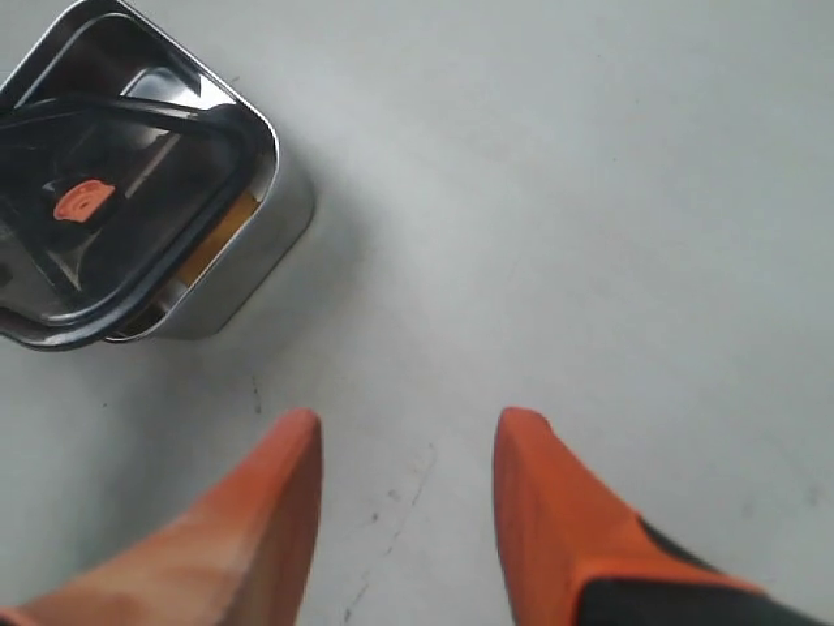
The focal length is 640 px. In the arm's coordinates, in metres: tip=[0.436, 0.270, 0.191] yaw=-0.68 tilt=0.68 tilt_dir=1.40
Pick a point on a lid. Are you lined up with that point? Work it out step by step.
Lid: at (93, 221)
Spot straight below the gripper: (566, 444)
Error right in the image ≈ -0.237 m
Error up in the image ≈ 0.115 m
Image right, in the arm's axes = (cos(yaw), sin(yaw)) = (cos(-0.68), sin(-0.68)) = (0.778, -0.629)
Image up, in the arm's axes = (-sin(yaw), cos(yaw)) = (0.629, 0.778)
Move = error right × image right + error up × image up = -0.237 × (0.778, -0.629) + 0.115 × (0.629, 0.778) = (-0.112, 0.239) m
Goal = tip + move = (0.436, 0.270) + (-0.112, 0.239) = (0.324, 0.509) m
Length of the move = √((-0.112)² + 0.239²) = 0.264 m
Lined up (within 0.02 m)? 0.264 ≥ 0.02, so no
